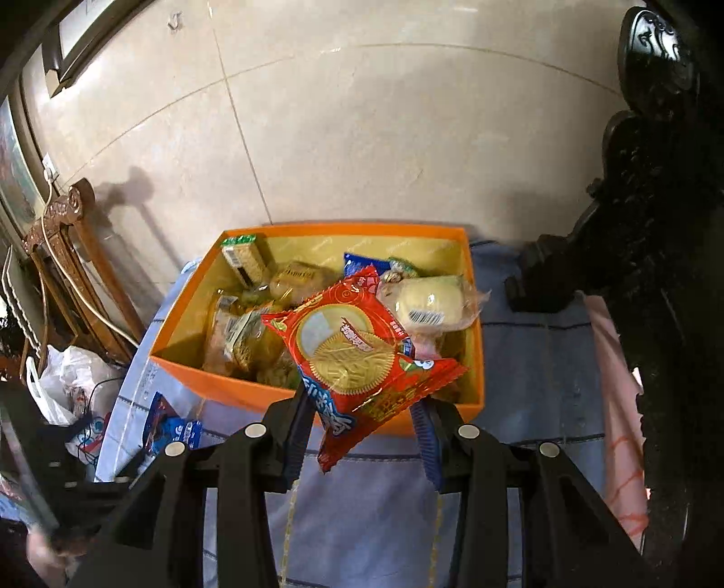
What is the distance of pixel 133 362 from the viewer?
34.6cm

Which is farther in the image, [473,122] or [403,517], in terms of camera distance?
[473,122]

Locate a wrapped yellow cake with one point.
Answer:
(429, 298)

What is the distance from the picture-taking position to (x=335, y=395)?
0.098 metres

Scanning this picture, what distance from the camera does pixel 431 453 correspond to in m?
0.081

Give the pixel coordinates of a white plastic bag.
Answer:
(73, 379)

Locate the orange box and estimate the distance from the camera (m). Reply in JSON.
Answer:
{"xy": [217, 391], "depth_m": 0.267}

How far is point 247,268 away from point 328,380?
333 mm

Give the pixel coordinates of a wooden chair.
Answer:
[67,253]

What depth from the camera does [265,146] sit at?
1.184ft

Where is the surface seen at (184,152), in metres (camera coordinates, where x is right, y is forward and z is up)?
(-0.307, 0.362, 0.267)

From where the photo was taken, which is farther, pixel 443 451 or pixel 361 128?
pixel 361 128

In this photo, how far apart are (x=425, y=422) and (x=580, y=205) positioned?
45.8 cm

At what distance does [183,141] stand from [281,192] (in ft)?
0.693

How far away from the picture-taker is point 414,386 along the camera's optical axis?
0.098 metres

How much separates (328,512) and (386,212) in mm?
424

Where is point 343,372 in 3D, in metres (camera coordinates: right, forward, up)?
(-0.006, 0.102, -0.025)

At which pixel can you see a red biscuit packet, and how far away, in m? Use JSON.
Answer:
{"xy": [357, 358], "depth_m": 0.106}

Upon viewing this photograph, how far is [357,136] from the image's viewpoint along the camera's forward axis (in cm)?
34.2

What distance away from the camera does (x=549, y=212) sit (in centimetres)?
36.3

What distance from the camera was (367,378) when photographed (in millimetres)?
100

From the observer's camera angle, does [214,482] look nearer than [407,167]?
Yes
